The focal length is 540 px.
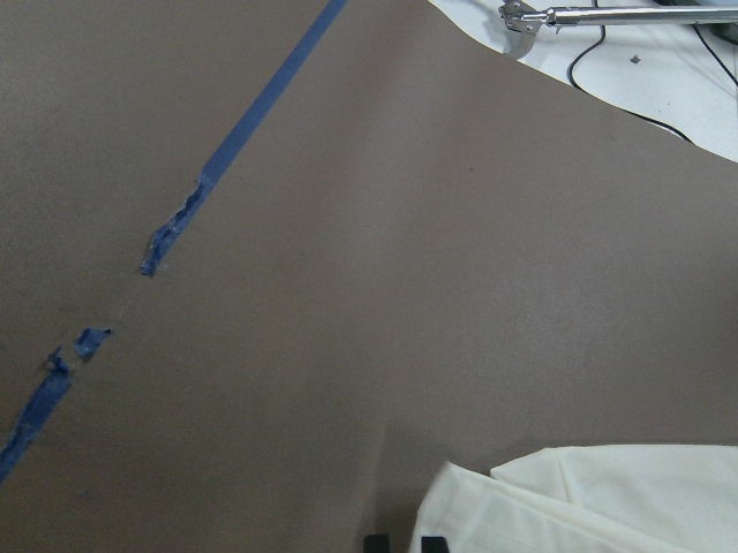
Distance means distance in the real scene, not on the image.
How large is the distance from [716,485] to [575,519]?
8.1 centimetres

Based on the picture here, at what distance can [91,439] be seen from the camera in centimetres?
19.4

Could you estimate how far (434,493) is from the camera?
21.3 centimetres

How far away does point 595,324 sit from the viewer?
277 millimetres

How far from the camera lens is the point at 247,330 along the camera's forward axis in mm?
229

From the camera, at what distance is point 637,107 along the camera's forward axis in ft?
1.857

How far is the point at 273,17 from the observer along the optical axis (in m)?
0.330

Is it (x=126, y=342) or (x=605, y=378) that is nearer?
(x=126, y=342)

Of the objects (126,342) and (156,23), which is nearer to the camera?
(126,342)

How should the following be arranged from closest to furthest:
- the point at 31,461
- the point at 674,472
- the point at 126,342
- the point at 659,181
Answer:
the point at 31,461 → the point at 126,342 → the point at 674,472 → the point at 659,181

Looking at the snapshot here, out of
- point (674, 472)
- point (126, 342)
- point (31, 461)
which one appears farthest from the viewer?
point (674, 472)

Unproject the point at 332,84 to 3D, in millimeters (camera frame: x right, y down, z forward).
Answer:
(-22, -114, 314)

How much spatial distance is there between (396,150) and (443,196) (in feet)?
0.125

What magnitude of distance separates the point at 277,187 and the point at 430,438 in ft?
0.462

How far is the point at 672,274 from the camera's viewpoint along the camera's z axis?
1.010 feet

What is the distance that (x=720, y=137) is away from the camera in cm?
57.7

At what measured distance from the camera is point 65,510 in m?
0.181

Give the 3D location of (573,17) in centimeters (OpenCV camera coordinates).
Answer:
(21.5, -27.6, 56.3)

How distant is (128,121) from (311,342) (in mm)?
146

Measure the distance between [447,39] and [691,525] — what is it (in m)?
0.312

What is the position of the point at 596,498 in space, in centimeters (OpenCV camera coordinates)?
(9.8, 9.4, 23.0)

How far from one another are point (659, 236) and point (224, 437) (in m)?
0.270

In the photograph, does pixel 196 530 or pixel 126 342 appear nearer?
pixel 196 530
